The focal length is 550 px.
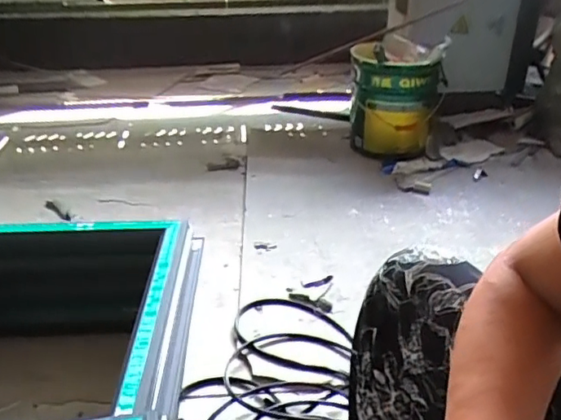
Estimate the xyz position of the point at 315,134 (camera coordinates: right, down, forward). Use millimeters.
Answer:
(127, -269, 1962)

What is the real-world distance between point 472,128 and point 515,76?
0.339 metres

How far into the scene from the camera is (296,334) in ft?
3.700

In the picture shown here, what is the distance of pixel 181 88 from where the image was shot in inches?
88.40

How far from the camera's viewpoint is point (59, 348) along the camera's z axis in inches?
45.11

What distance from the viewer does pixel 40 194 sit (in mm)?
1691

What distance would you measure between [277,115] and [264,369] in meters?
1.256

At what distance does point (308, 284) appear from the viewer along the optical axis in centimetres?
127.0

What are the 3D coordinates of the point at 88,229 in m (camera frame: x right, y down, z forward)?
(-0.350, 0.035, 1.001)

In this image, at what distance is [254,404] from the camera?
978 mm

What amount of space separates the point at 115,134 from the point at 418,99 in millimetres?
1144

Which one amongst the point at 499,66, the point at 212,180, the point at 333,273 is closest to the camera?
the point at 333,273

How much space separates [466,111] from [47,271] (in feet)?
5.020

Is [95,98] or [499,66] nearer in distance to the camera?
[499,66]

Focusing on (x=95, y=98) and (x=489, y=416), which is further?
(x=95, y=98)

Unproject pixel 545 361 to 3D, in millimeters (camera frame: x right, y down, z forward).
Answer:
(184, 106, 382)

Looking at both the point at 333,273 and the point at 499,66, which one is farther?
the point at 499,66

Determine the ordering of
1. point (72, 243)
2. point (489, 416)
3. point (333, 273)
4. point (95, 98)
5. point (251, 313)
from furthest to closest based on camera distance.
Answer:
point (95, 98), point (333, 273), point (251, 313), point (72, 243), point (489, 416)

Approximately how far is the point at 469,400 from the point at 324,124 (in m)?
1.719

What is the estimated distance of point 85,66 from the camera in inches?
94.34

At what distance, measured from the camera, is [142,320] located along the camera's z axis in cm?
77.3

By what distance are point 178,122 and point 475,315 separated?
6.223ft

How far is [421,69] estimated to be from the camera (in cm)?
164.6
